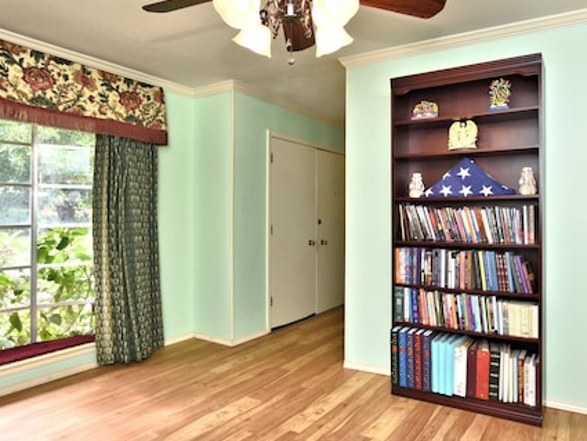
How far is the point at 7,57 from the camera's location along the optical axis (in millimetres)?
2967

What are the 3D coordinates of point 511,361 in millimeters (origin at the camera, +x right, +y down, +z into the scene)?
(1268, 816, 2492)

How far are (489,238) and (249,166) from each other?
2.33 metres

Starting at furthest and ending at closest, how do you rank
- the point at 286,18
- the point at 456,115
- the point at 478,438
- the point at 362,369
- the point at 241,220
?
the point at 241,220 > the point at 362,369 > the point at 456,115 > the point at 478,438 > the point at 286,18

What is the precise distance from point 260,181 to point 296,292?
130 centimetres

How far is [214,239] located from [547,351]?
9.30 ft

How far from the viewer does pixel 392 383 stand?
2891 millimetres

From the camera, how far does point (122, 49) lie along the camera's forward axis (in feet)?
10.6

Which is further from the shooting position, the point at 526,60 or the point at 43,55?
the point at 43,55

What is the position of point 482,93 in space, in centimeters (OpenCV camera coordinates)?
(127, -85, 287)

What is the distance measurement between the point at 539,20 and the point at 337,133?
308 centimetres

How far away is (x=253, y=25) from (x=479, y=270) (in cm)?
195

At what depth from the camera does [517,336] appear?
2.52 meters

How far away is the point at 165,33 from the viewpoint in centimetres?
294

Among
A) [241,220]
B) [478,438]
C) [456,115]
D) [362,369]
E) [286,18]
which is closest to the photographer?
[286,18]

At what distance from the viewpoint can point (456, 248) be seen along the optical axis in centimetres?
285

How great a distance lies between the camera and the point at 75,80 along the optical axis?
3.32 meters

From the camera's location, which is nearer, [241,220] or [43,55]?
[43,55]

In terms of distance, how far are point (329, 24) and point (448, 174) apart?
1.62m

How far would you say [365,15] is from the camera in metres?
2.59

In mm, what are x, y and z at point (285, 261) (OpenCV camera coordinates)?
(-76, 432, 4653)

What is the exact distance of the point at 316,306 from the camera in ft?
16.9

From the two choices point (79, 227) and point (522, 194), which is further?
point (79, 227)
